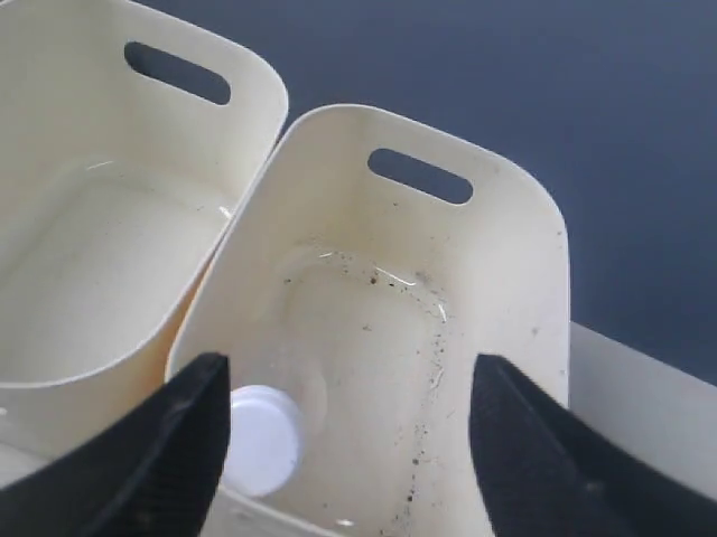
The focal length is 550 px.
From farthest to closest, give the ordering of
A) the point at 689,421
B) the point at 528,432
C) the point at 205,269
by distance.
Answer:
1. the point at 689,421
2. the point at 205,269
3. the point at 528,432

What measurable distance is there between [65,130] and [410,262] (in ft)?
0.891

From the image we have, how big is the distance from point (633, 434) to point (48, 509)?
0.454 metres

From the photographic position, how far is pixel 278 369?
379mm

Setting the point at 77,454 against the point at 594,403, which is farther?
the point at 594,403

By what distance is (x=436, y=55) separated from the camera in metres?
0.374

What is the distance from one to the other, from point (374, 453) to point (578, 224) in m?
0.226

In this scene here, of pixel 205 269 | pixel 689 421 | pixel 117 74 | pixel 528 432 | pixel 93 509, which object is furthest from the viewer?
pixel 689 421

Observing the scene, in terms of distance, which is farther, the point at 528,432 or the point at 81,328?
the point at 81,328

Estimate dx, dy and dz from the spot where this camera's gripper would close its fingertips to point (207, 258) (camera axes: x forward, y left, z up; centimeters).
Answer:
(12.9, 6.6, 2.5)

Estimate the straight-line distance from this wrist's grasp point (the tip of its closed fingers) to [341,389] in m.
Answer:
0.271

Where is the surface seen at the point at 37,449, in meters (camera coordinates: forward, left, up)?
(0.294, 0.168, -0.108)

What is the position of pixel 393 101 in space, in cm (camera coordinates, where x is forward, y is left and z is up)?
(41.1, -2.8, 10.7)

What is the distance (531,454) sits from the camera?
8.7 centimetres

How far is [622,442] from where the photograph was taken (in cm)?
42.1

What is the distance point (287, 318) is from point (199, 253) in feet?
0.268

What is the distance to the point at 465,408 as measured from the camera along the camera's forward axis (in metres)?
0.394

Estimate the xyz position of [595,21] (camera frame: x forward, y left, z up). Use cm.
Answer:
(31.7, -13.6, 12.7)

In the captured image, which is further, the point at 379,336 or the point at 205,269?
the point at 379,336

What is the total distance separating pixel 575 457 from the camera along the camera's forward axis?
0.257 ft

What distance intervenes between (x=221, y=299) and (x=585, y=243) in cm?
29.5

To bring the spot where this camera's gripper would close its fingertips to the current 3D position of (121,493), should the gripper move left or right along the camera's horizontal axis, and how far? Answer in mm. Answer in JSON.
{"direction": "left", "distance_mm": 28}

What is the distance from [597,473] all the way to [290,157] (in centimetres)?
26.7

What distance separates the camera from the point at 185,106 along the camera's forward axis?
0.393m

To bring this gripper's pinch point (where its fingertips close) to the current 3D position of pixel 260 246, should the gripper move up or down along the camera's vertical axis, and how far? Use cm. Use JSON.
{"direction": "up", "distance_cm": 3.1}

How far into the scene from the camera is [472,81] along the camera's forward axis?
37.6 cm

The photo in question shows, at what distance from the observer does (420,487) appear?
35.9 cm
